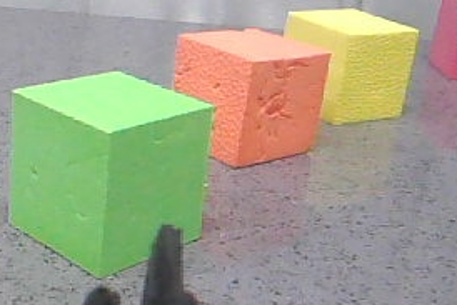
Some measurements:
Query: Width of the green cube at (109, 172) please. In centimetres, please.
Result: 8.3
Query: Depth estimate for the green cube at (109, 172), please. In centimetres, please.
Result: 30.4
